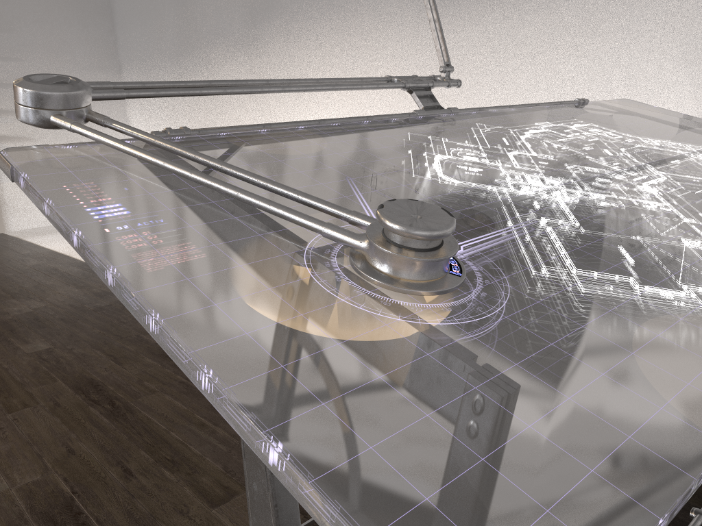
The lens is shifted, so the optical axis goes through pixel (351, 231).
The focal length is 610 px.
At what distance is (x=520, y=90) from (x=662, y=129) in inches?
65.6

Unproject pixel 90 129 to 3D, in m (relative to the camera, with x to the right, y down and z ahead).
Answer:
(-0.41, -0.16, 0.95)

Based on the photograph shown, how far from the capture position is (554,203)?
1021 millimetres

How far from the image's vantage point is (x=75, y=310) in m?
3.34

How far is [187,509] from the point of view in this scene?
4.92 ft

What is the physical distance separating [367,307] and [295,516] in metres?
0.35

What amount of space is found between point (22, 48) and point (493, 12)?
545 cm

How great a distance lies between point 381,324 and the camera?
1.98ft

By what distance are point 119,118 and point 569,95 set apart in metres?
5.77

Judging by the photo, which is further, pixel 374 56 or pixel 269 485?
pixel 374 56

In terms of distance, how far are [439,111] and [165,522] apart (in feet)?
3.98

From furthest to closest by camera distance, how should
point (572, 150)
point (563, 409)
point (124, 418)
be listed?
point (124, 418) → point (572, 150) → point (563, 409)

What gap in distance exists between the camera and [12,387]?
234 centimetres

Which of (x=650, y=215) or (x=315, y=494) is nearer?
(x=315, y=494)

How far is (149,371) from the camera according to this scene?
2394 millimetres

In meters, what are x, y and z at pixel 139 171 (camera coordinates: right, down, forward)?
(-0.31, -0.09, 0.89)

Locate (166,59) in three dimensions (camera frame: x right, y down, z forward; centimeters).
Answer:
(-194, -180, 636)

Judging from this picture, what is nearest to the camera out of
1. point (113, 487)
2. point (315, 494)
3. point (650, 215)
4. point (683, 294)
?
point (315, 494)

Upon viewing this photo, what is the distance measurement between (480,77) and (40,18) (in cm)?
541

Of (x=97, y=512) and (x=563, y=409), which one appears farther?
(x=97, y=512)

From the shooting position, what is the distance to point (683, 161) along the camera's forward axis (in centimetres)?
144

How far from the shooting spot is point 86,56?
702cm

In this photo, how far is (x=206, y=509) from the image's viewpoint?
150cm
